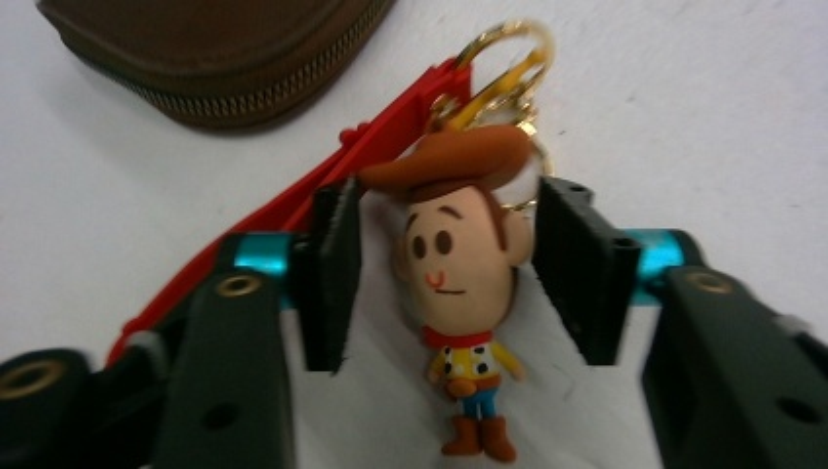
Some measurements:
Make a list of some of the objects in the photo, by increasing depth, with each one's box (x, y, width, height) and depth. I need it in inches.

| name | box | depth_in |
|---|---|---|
| cowboy figurine keychain | [357, 86, 182, 377] | 3.9 |
| red strap | [422, 326, 72, 22] | 4.0 |
| red strap | [107, 59, 364, 304] | 4.7 |

